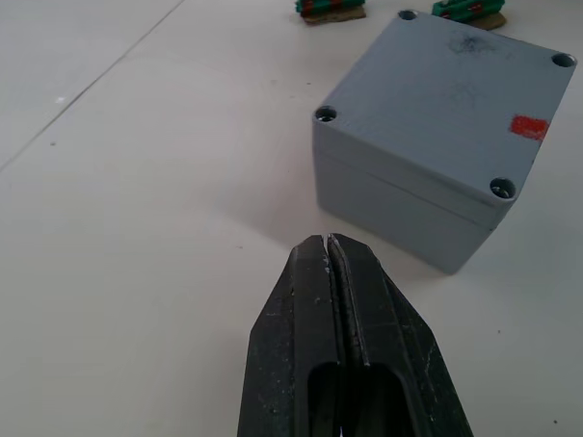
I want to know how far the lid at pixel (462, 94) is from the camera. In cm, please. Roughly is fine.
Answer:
14
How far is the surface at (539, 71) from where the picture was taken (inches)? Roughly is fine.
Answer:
6
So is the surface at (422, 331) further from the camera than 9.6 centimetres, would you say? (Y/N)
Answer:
N
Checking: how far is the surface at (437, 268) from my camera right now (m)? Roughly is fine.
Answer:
0.16
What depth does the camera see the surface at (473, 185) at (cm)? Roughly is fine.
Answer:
12
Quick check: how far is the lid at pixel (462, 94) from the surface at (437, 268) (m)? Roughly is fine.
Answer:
0.07
